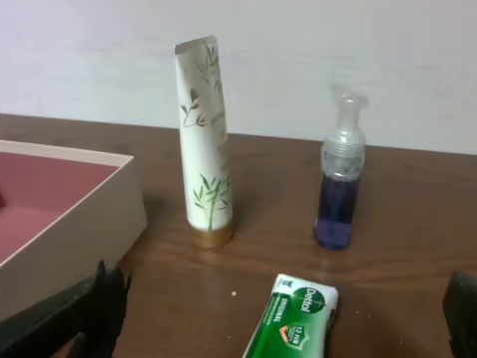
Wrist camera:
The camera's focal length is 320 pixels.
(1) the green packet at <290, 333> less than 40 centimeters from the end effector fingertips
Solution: yes
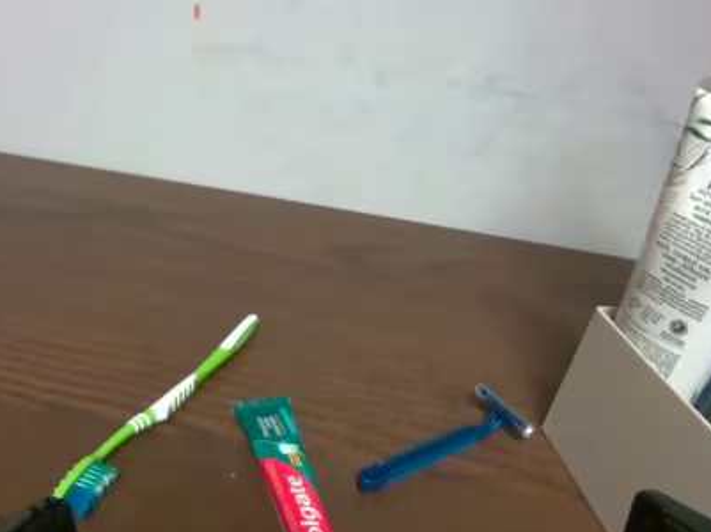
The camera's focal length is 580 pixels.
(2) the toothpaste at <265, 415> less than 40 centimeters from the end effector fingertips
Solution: yes
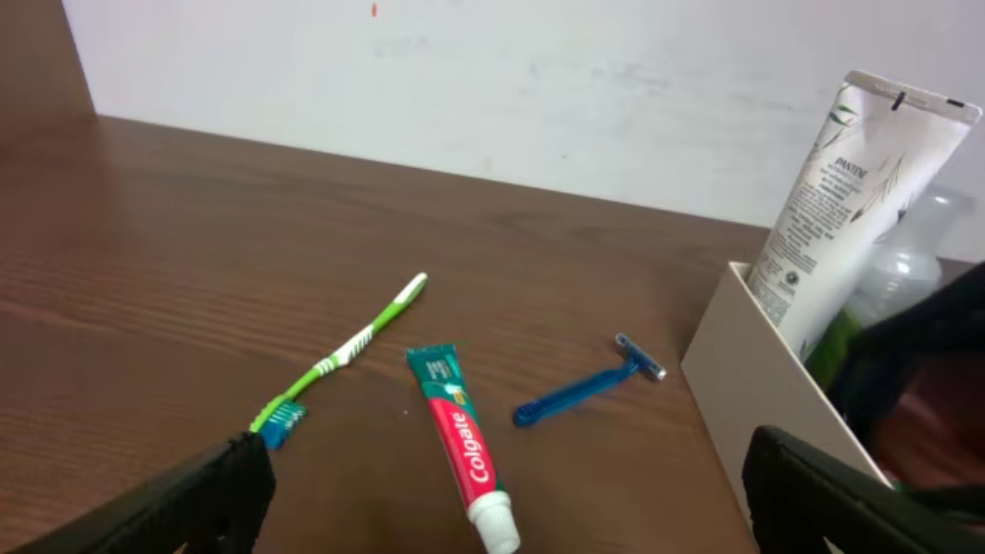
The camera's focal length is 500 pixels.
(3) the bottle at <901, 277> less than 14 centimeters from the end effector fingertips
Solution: no
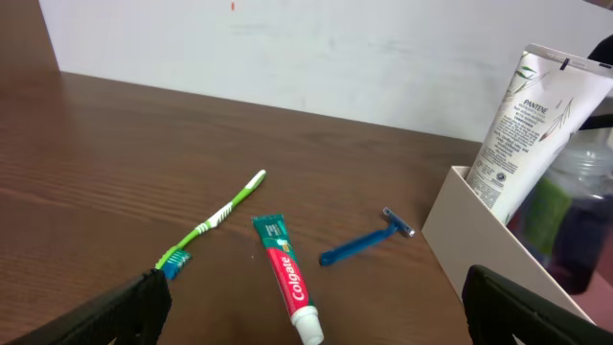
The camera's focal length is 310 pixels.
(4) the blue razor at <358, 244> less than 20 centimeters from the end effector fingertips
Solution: no
